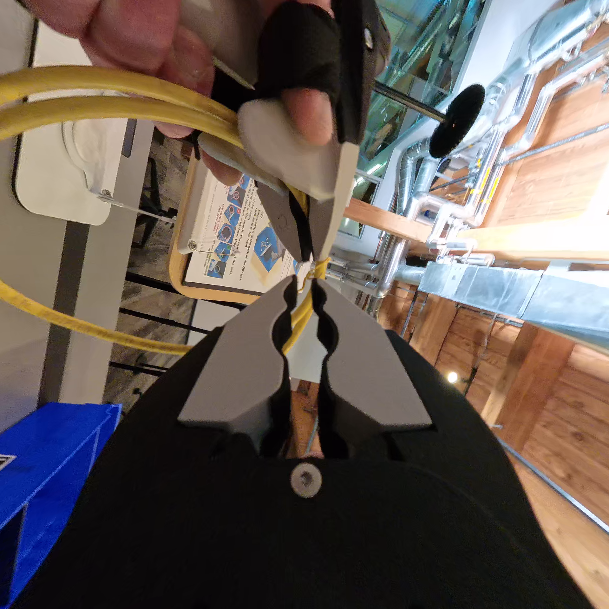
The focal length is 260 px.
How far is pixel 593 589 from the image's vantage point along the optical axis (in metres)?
1.571

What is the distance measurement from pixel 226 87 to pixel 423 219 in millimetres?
3654

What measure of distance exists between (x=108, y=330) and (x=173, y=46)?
13.7 centimetres

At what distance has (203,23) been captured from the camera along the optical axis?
0.089 m

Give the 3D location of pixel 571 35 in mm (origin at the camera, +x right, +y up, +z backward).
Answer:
(2098, 2118, -2009)

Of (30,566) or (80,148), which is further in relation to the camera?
(30,566)

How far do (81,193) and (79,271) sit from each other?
0.119 m

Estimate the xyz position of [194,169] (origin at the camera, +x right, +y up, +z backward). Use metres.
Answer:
(-0.141, 0.173, -0.327)

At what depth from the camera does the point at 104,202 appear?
41.2 cm

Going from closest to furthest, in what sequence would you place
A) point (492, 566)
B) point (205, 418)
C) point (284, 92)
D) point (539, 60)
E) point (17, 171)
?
point (492, 566) < point (205, 418) < point (284, 92) < point (17, 171) < point (539, 60)

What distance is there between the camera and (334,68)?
93 millimetres

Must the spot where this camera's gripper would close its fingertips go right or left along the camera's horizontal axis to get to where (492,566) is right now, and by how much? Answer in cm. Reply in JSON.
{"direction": "right", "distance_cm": 2.9}

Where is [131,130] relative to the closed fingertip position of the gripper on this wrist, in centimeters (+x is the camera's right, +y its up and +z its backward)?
(-29.7, 28.3, -28.4)

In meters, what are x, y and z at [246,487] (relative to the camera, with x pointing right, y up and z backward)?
(-0.011, -0.035, -0.048)

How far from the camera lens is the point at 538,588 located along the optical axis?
38 mm

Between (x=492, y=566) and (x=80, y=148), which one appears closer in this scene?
(x=492, y=566)

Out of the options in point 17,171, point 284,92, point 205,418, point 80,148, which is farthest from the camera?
point 80,148

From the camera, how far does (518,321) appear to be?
2.378 meters

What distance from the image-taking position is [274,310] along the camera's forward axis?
10.4cm

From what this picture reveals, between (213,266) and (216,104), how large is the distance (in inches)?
12.24

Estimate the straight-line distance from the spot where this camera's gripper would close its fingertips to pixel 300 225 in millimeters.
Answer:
31

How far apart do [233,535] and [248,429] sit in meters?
0.024

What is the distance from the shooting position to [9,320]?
309 mm

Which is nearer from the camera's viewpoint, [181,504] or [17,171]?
[181,504]

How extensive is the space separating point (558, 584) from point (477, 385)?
3270 millimetres

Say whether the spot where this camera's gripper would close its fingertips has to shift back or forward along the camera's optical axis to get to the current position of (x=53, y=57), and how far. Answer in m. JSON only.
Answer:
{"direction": "forward", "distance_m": 0.120}

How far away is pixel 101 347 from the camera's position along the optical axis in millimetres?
528
